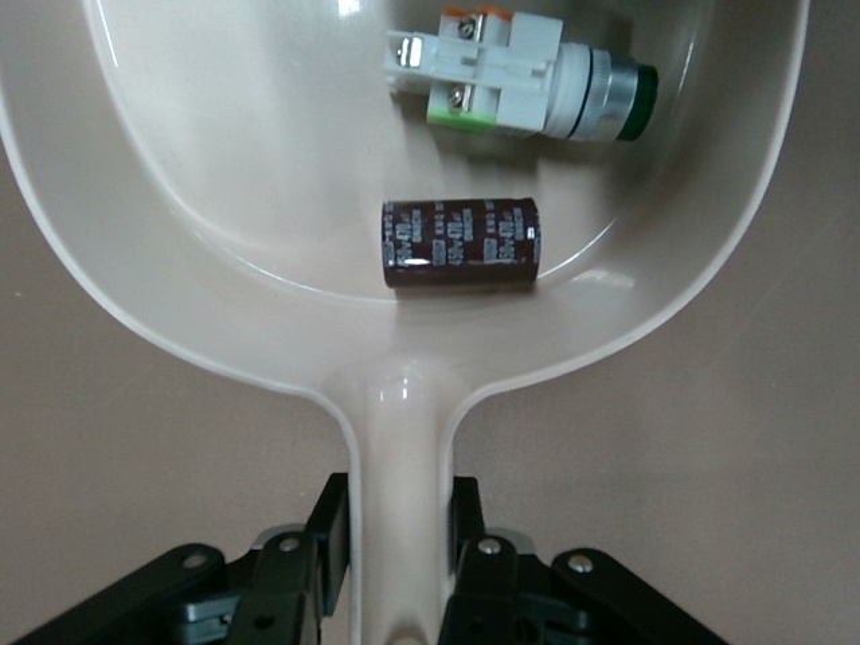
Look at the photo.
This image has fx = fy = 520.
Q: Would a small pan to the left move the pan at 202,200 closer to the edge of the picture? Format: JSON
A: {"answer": "no"}
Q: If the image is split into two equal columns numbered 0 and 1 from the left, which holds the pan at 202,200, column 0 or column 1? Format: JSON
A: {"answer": "column 0"}
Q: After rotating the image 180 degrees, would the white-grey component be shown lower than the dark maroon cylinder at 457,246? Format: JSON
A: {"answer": "yes"}
